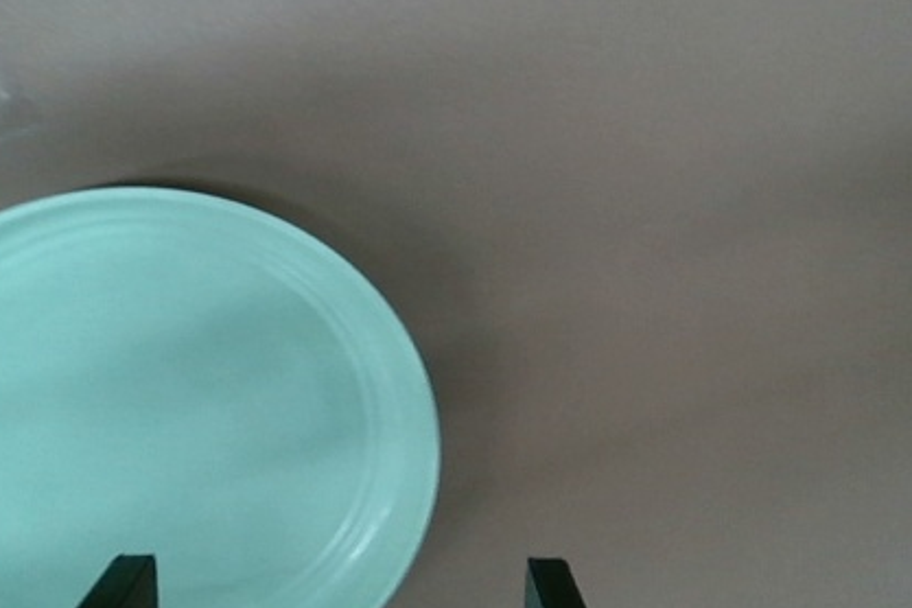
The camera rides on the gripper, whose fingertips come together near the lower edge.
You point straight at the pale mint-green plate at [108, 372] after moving 3in left and 1in up.
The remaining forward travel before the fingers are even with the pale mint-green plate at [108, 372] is 5in.
